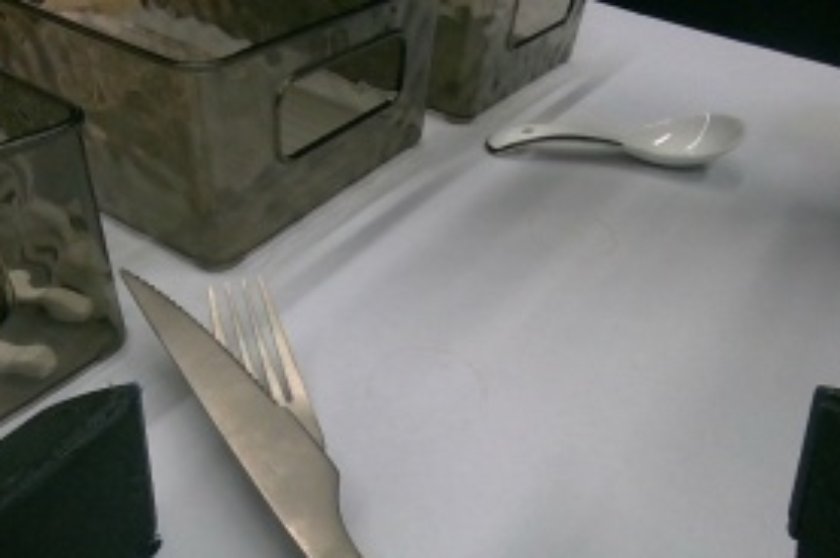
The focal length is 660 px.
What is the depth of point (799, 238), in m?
0.311
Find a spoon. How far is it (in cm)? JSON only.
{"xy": [677, 144], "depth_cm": 34.5}
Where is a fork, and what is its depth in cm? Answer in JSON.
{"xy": [250, 332], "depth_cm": 22.6}
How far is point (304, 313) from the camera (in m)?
0.236
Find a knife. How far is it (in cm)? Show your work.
Pixel: (289, 468)
Endpoints: (273, 514), (339, 471)
Apparent span = √((339 − 273)² + (514 − 471)²) = 79 px
Physical span ≈ 2.0 cm
Distance from the camera = focal length × physical span / apparent span = 660 × 2.0 / 79 = 16.7 cm
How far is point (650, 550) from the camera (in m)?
0.185
